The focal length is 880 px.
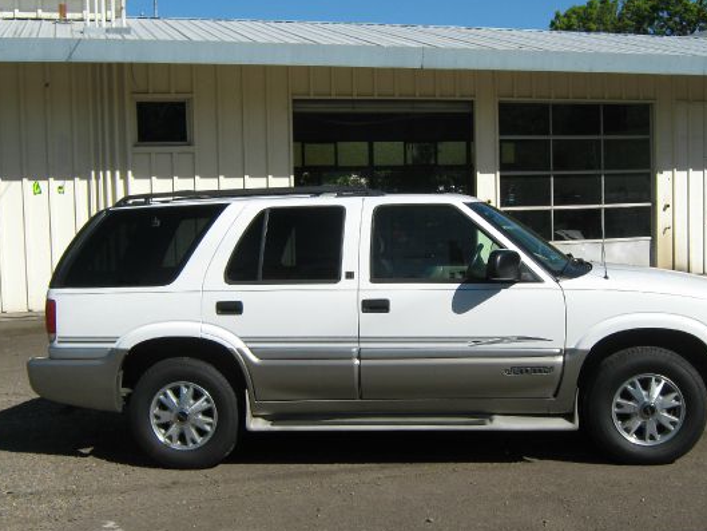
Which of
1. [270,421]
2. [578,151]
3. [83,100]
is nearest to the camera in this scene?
[270,421]

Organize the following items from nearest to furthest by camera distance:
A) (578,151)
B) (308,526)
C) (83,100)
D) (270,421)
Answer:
(308,526) < (270,421) < (83,100) < (578,151)

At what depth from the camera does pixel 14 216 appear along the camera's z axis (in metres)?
12.7

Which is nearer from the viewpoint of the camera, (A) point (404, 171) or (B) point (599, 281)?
(B) point (599, 281)

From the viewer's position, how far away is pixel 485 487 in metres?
5.33

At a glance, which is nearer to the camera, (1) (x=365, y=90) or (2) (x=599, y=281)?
(2) (x=599, y=281)

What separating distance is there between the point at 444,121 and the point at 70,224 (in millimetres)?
6143

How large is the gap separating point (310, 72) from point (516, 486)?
9.50 m

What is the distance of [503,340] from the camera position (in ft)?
18.1

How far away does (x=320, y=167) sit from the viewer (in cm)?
1414

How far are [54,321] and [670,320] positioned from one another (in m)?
3.97

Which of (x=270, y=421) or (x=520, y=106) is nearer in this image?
(x=270, y=421)

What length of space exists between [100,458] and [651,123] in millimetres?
12440

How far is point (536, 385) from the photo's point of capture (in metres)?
5.55

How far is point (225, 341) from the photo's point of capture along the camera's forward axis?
18.5 ft

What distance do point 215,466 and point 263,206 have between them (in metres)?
1.75

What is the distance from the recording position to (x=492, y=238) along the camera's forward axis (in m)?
5.65

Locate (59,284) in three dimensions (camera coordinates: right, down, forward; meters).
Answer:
(-1.94, 0.12, 5.85)

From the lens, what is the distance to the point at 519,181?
49.0 ft

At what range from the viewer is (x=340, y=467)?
5805 millimetres

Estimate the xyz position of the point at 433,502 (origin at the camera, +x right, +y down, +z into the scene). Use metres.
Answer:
(0.47, 1.37, 5.10)

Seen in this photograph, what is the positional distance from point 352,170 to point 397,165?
784 millimetres

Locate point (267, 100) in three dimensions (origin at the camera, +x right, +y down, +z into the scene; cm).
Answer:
(-131, -252, 1346)
